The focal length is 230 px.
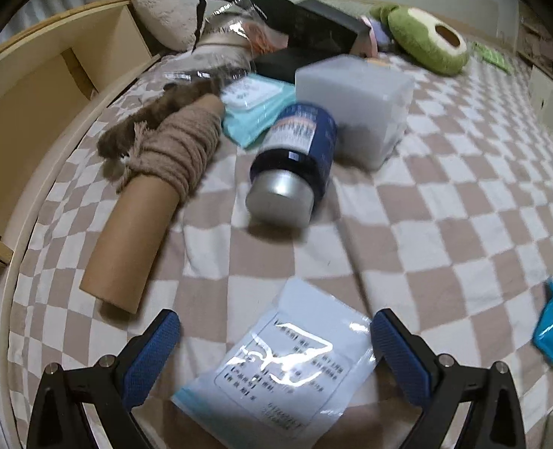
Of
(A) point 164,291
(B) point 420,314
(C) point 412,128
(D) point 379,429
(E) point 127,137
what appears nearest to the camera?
(D) point 379,429

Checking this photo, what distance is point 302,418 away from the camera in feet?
0.254

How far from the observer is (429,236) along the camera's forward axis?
13.7cm

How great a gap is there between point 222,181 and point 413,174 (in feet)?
0.531

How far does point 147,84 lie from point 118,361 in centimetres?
52.7

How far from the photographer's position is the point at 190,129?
0.160 meters

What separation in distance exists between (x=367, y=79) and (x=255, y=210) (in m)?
0.137

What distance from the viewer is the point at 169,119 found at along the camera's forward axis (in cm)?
16.6

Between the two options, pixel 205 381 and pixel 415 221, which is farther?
pixel 415 221

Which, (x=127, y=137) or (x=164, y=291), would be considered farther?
(x=127, y=137)

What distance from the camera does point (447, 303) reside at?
107 mm

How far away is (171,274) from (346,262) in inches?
4.33

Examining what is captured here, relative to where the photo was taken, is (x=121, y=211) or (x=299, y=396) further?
(x=121, y=211)

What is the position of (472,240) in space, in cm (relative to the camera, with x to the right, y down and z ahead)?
(14.7, 0.8, 12.7)

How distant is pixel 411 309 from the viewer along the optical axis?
110 mm

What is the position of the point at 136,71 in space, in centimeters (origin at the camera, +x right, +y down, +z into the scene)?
(-41.0, -47.3, 48.5)

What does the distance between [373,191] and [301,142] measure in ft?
0.235

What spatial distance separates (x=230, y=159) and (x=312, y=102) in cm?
8.5

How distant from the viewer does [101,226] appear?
168mm

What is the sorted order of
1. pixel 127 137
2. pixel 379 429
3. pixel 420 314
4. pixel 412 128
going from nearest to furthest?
pixel 379 429 < pixel 420 314 < pixel 127 137 < pixel 412 128

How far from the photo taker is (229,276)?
0.131 meters

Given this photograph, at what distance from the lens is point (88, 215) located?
17.9cm

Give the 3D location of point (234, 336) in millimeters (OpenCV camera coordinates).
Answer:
(-22, 58, 110)
